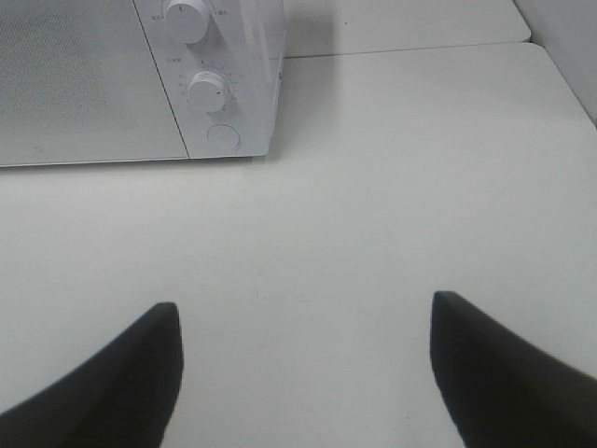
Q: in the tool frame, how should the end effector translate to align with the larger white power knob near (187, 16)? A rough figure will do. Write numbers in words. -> Nine centimetres left / nine centimetres up.
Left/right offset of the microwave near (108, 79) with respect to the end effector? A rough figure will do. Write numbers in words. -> Nineteen centimetres left.
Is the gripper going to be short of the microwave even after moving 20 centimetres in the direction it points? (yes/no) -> Yes.
